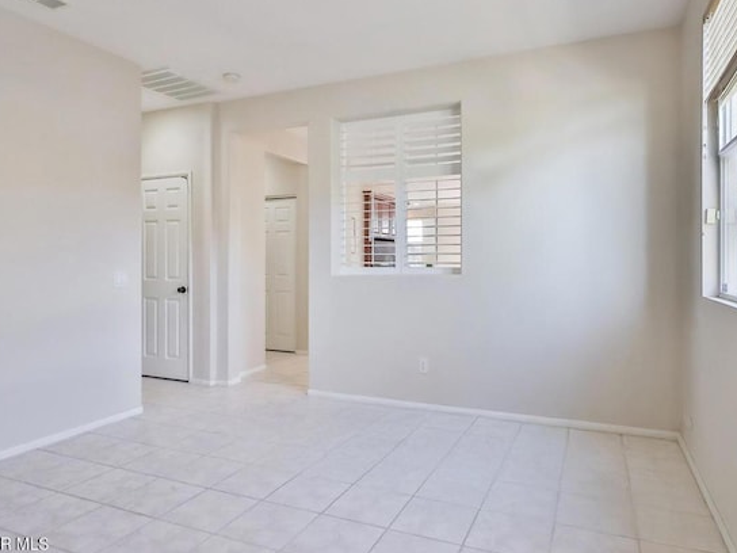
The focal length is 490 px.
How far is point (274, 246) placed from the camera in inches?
257

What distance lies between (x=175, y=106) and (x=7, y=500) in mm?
3622

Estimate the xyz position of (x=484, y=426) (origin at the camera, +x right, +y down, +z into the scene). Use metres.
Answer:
(0.84, 1.08, 3.48)

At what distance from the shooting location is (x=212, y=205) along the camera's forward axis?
15.5ft

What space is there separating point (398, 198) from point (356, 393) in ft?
5.54

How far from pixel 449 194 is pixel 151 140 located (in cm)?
310

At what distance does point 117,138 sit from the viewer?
371 cm

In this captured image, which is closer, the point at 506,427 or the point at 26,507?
the point at 26,507

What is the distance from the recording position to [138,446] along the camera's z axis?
10.4ft

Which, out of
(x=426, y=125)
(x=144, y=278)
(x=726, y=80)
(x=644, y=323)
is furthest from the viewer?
(x=144, y=278)

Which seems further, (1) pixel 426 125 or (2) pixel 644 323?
(1) pixel 426 125

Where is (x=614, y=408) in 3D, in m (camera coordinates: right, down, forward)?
(1.70, 0.91, 3.32)

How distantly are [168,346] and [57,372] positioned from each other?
1.63 meters

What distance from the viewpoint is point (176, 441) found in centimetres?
326

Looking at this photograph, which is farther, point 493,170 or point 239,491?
point 493,170

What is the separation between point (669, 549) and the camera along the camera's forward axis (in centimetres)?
196

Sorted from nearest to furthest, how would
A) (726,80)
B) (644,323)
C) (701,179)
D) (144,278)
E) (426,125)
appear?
(726,80), (701,179), (644,323), (426,125), (144,278)

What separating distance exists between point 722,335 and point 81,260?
3.83 meters

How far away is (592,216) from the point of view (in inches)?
132

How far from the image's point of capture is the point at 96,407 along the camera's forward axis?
11.7ft

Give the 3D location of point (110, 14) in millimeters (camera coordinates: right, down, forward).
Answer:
(-1579, -1607, 3065)

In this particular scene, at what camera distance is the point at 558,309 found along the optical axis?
3451 mm

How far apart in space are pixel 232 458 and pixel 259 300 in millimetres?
2526
